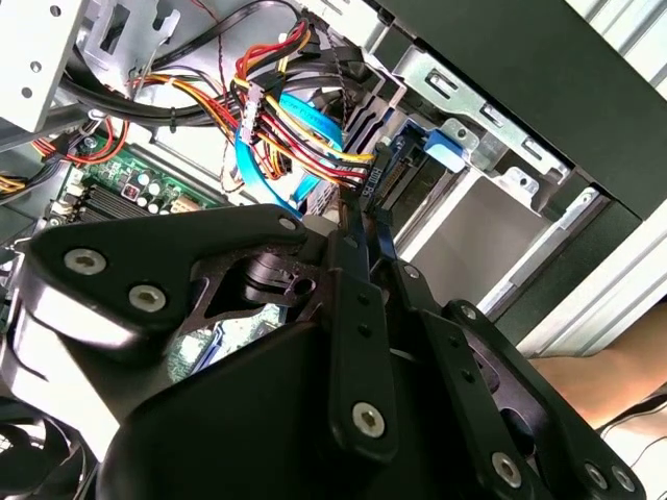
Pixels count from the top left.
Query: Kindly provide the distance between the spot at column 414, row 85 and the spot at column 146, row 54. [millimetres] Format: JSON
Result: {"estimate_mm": 174}
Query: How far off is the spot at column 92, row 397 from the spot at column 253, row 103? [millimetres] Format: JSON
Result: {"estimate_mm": 126}
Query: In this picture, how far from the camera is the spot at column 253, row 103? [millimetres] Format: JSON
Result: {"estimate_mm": 161}
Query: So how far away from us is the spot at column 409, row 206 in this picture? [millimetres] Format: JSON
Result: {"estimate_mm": 187}
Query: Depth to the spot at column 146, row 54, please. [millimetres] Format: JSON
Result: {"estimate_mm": 240}
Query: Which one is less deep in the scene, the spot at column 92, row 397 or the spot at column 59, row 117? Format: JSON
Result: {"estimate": "spot at column 92, row 397"}
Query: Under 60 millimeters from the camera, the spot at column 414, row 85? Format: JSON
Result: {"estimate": false}
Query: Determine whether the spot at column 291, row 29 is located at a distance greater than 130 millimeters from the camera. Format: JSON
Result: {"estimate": true}
